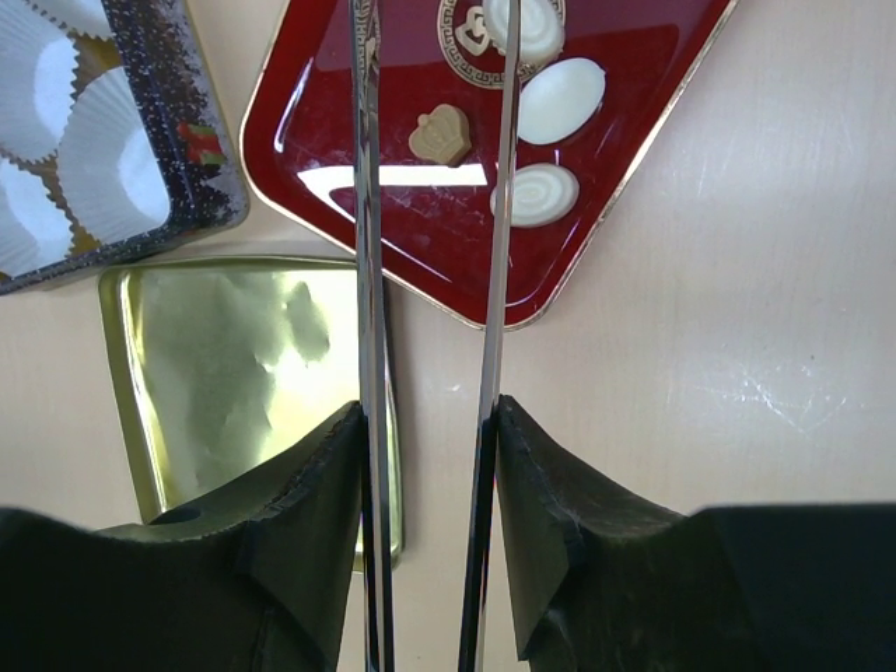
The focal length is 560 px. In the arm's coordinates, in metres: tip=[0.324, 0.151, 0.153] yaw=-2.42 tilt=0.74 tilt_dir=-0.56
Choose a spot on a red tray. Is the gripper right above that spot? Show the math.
Red tray: at (420, 210)
Going straight down, the gripper lands at: (503, 338)
Error right in the picture ≈ -0.041 m
Error up in the picture ≈ 0.060 m
Picture right, in the arm's axes = (cos(yaw), sin(yaw)) = (cos(-2.42), sin(-2.42)) = (-0.751, -0.661)
Picture up, in the arm's axes = (-sin(yaw), cos(yaw)) = (0.661, -0.751)
Move = error right × picture right + error up × picture up = -0.041 × (-0.751, -0.661) + 0.060 × (0.661, -0.751) = (0.070, -0.018) m
New position = tip + move = (0.324, 0.151) + (0.070, -0.018) = (0.394, 0.133) m
Length of the move = √(0.070² + (-0.018)²) = 0.072 m
Lined up (within 0.02 m)? 0.072 ≥ 0.02, so no
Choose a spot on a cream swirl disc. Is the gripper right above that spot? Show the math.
Cream swirl disc: at (535, 196)
Going straight down, the gripper lands at: (503, 338)
Error right in the picture ≈ 0.015 m
Error up in the picture ≈ 0.063 m
Picture right, in the arm's axes = (cos(yaw), sin(yaw)) = (cos(-2.42), sin(-2.42)) = (-0.751, -0.661)
Picture up, in the arm's axes = (-sin(yaw), cos(yaw)) = (0.661, -0.751)
Move = error right × picture right + error up × picture up = 0.015 × (-0.751, -0.661) + 0.063 × (0.661, -0.751) = (0.030, -0.057) m
New position = tip + move = (0.324, 0.151) + (0.030, -0.057) = (0.354, 0.094) m
Length of the move = √(0.030² + (-0.057)²) = 0.064 m
Lined up (within 0.02 m)? 0.064 ≥ 0.02, so no
